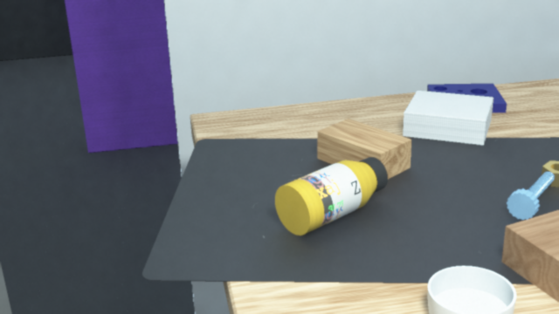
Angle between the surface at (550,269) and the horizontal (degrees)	90
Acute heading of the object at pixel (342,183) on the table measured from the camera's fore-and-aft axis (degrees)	50
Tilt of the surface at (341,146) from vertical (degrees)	0
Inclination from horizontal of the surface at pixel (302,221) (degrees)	90
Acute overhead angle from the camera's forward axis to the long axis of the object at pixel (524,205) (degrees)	38
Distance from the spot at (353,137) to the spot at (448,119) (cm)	11.1
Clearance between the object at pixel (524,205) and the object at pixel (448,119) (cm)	9.8
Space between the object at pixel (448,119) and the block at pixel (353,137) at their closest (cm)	5.4
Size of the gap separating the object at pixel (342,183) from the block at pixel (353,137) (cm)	2.0
